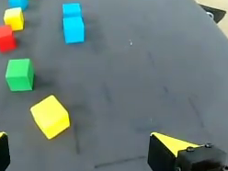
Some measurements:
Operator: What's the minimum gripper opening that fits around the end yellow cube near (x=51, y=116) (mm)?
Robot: 33 mm
